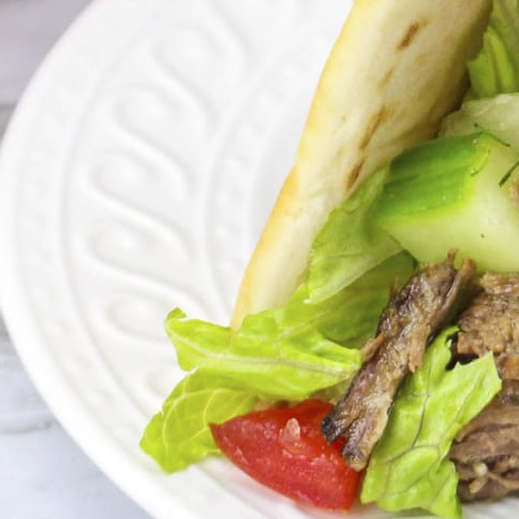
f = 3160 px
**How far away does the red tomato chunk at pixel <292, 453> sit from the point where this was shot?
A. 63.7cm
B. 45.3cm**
B.

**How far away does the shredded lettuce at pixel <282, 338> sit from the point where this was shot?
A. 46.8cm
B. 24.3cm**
A.

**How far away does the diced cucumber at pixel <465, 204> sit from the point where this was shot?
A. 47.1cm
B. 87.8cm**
A.

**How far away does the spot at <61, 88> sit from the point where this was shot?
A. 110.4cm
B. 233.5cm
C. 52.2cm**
C.

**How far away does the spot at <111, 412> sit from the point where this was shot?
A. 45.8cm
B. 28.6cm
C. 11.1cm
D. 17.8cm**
A.

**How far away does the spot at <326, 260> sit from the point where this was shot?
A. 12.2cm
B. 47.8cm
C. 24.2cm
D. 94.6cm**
B.

